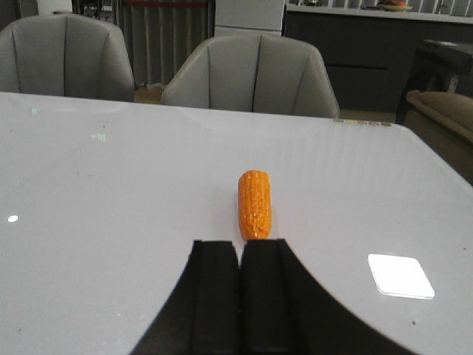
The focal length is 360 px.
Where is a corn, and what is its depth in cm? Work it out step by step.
Position in the image: (253, 183)
Edge pixels: (239, 205), (270, 204)
Span in the image = sqrt((270 - 239)^2 + (205 - 204)^2) = 31 px
Actual span: about 3.8 cm
Distance from the camera = focal length * actual span / span in the image = 360 * 3.8 / 31 = 44.1 cm
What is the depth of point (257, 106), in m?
1.036
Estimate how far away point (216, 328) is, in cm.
7.6
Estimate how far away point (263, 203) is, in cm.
43.9
